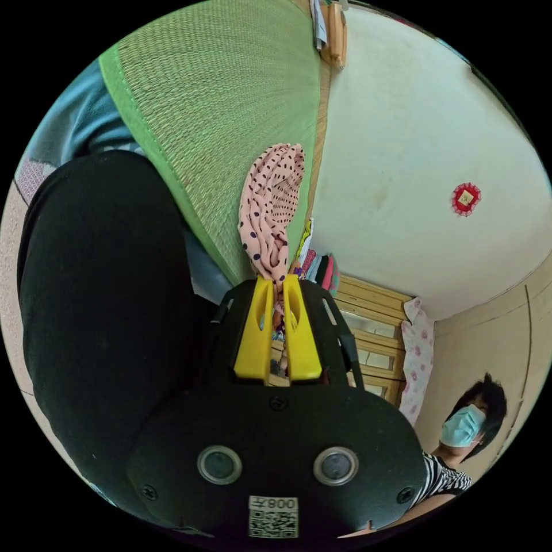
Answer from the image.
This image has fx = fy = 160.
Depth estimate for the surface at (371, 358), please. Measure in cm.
around 153.8 centimetres
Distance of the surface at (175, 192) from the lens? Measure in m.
around 0.130 metres
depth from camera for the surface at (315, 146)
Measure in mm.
around 612 millimetres
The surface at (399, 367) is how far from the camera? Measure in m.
around 1.433 metres
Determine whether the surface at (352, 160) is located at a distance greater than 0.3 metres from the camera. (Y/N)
Y
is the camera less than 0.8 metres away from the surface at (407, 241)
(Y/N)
N
